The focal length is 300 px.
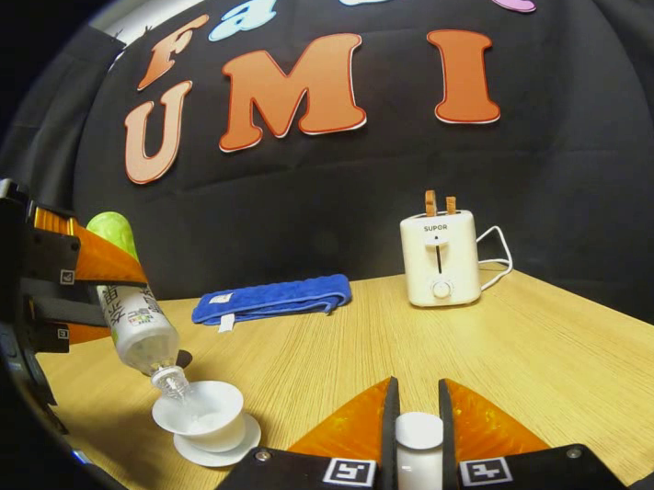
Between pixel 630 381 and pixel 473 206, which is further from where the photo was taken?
pixel 473 206

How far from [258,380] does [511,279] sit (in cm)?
58.5

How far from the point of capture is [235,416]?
17.6 cm

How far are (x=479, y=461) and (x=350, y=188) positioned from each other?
745mm

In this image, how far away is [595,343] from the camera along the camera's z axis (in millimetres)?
226

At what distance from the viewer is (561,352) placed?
0.789 ft

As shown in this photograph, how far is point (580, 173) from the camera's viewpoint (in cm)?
57.7

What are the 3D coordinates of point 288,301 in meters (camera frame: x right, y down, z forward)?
(-0.088, 0.135, 0.634)

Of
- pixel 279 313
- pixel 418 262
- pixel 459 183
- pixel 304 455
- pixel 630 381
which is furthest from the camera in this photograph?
pixel 459 183

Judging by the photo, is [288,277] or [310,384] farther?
[288,277]

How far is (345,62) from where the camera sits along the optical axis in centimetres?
68.3

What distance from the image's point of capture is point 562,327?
29.6 cm

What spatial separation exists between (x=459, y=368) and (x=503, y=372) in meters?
0.052

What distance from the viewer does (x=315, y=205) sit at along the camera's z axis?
30.65 inches

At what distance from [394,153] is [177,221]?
667 millimetres

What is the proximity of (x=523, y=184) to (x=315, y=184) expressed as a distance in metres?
0.600

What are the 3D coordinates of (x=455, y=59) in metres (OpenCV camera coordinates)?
(0.319, -0.624, 0.642)

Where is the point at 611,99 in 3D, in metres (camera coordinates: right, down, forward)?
(0.747, -0.504, 0.442)

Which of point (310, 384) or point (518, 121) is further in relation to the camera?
point (518, 121)

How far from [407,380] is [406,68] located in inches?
32.81

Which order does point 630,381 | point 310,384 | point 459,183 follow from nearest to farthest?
1. point 630,381
2. point 310,384
3. point 459,183

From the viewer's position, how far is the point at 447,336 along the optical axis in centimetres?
37.3

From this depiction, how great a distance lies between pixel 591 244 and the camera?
57.5cm
